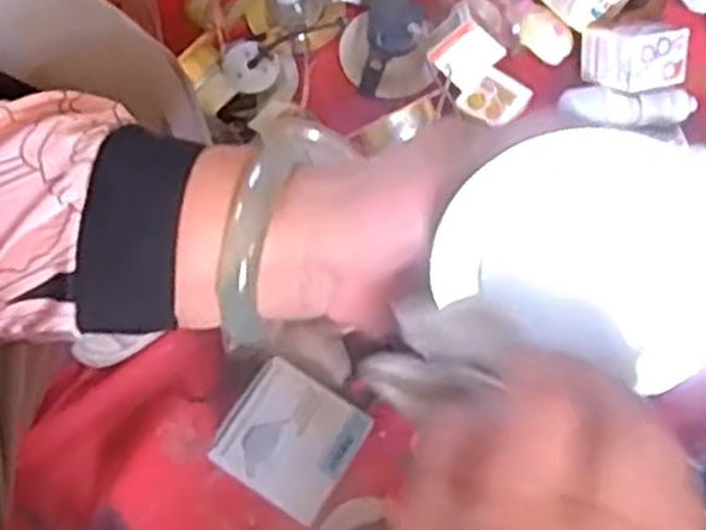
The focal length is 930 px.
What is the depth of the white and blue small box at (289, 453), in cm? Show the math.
Edges: (325, 385), (257, 497)
Actual size ≈ 10.3 cm
Apparent size = sqrt((325 - 257)^2 + (497 - 385)^2) = 131 px
Distance from the camera = focal length * actual size / apparent size = 930 * 10.3 / 131 = 73.1 cm
